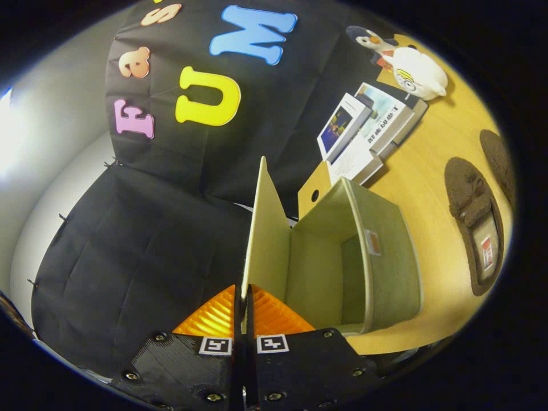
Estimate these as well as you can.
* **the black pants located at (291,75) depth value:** no black pants in this image
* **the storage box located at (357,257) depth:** 39.1 cm
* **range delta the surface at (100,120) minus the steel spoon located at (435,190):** not in frame
